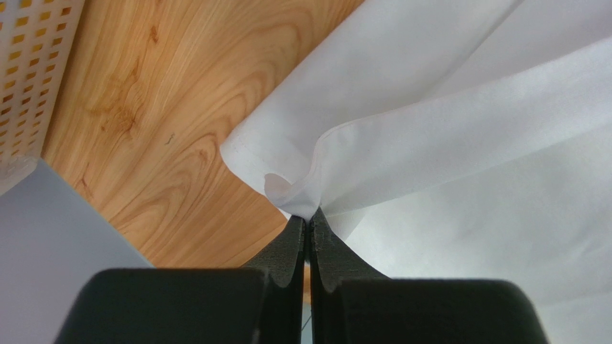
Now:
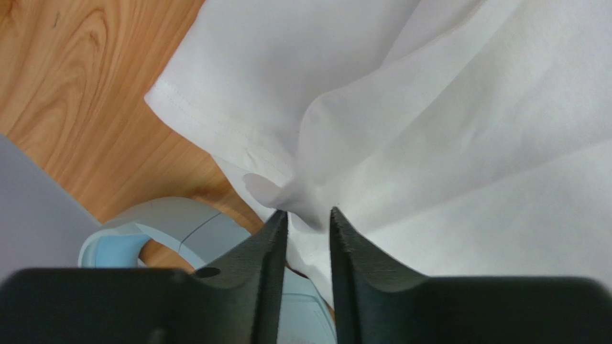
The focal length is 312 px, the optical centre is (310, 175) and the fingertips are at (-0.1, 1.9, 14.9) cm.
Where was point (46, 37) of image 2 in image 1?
[158, 151]
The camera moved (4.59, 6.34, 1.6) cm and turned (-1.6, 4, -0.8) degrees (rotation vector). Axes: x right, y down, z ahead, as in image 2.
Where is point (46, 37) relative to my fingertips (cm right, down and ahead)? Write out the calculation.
Same point in image 1: (158, 151)
Lens distortion: small
Corrected for the turn = (158, 151) rotated by (1.6, -4, 0.8) degrees = (130, 139)
Shift in y = 139 - 37 = 102 px
Pixels from centre = 139 - 175 = -36 px
Depth = (focal length * move down - pixels from centre * move ahead) / shift = (312 * 6.34 - (-36) * 1.6) / 102 = (1978.08 - (-57.6)) / 102 = 2035.68 / 102 = 20.0 cm
Right of the camera: about -17.2 cm
Down from the camera: about -8.9 cm
Offset = (right, down, depth) - fingertips = (-17.2, -8.9, 20.0) - (-0.1, 1.9, 14.9) = (-17.1, -10.8, 5.1) cm
If I closed now, would that point be between the fingertips? no
